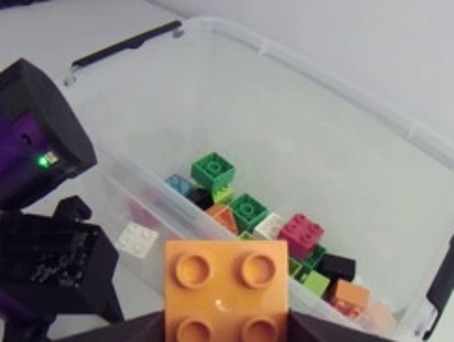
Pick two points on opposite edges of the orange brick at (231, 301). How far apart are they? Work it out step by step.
Physical span ≈ 2.9 cm
Edge pixels: (166, 301), (286, 301)
Span in the image = 286 - 166 = 120 px
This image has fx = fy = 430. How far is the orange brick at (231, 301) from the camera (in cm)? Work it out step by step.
Distance = focal length · physical span / span in the image = 430 · 2.9 / 120 = 10.4 cm
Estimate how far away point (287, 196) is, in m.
0.404
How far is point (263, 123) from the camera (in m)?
0.379
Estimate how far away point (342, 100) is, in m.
0.320
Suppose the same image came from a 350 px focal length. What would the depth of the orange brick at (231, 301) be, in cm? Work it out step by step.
Distance = focal length · physical span / span in the image = 350 · 2.9 / 120 = 8.5 cm
